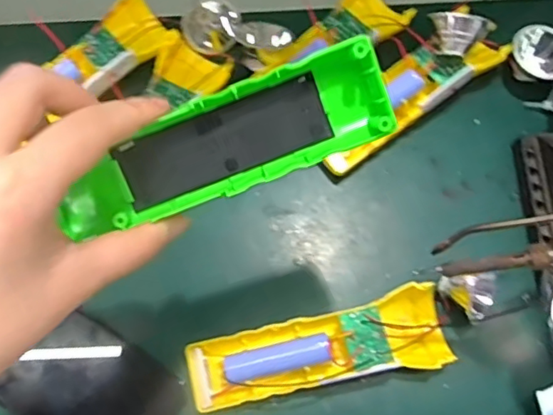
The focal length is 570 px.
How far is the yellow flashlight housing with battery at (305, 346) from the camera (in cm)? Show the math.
Opposite edges: (188, 372), (440, 324)
True size ≈ 16.5 cm
Apparent size = √((440 − 188)² + (372 − 324)²) = 257 px
Depth = focal length × true size / apparent size = 570 × 16.5 / 257 = 36.6 cm
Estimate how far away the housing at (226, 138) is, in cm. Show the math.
Opposite edges: (58, 208), (383, 80)
True size ≈ 14.9 cm
Apparent size = √((383 − 58)² + (208 − 80)²) = 349 px
Depth = focal length × true size / apparent size = 570 × 14.9 / 349 = 24.3 cm
